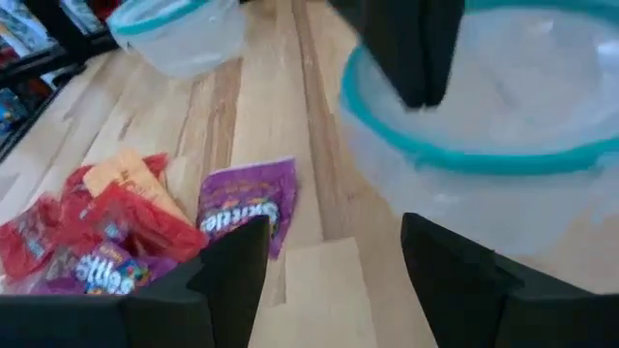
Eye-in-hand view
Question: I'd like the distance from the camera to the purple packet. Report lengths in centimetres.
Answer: 20.6cm

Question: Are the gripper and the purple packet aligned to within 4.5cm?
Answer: Nope

